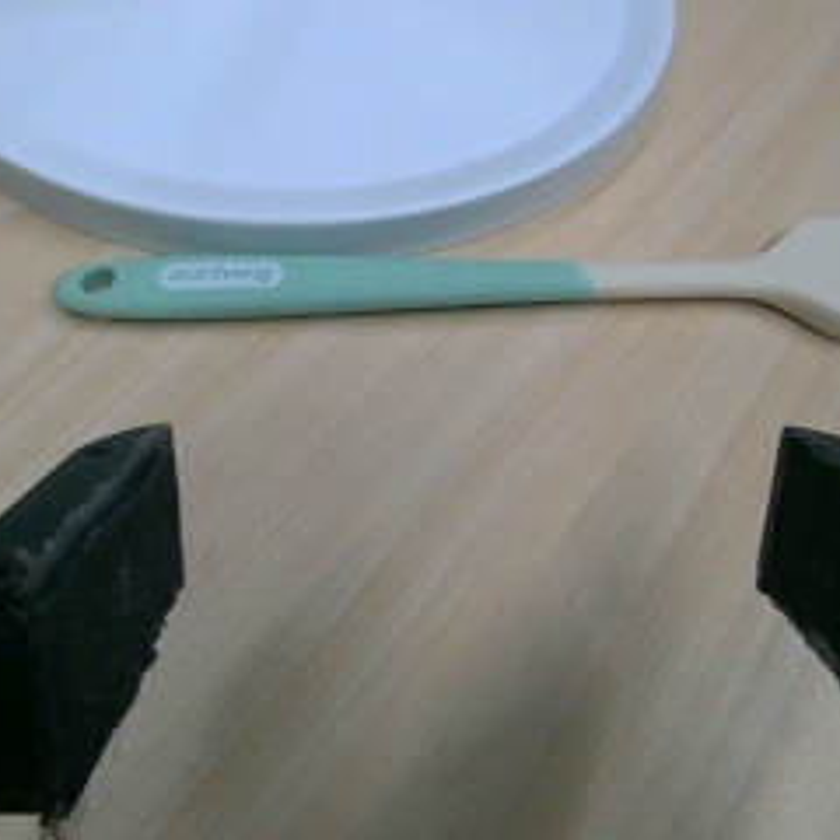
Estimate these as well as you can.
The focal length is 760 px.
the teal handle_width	1 cm
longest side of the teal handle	11 cm
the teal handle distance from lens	15 cm
